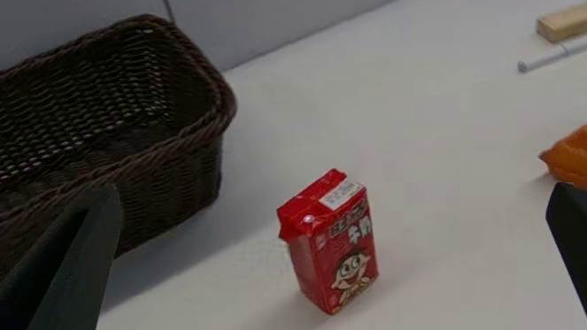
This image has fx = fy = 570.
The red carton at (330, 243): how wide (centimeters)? 5.5 cm
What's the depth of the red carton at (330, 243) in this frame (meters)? 0.344 m
